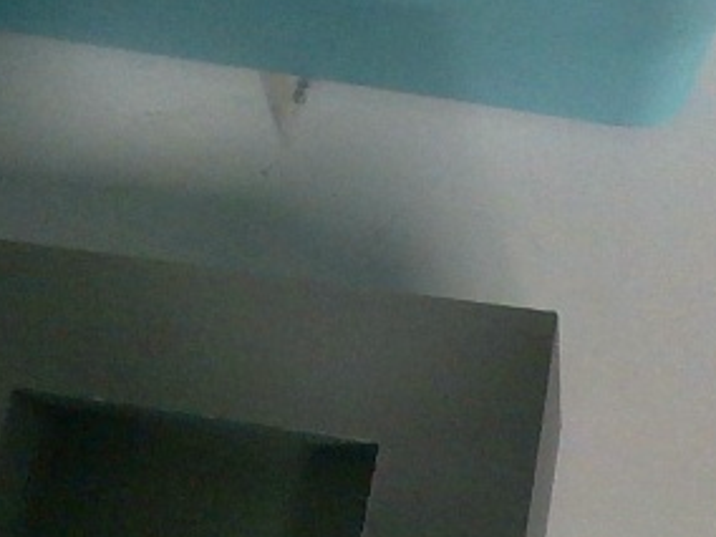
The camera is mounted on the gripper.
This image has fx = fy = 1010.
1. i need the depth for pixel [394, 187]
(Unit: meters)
~0.219 meters
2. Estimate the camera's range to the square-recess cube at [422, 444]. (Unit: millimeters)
~120 millimeters
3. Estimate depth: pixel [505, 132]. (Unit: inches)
~8.6 inches
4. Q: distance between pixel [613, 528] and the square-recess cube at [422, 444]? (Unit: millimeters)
~85 millimeters
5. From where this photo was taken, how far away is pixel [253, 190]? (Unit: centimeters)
~22.6 centimeters
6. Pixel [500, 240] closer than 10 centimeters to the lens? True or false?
false
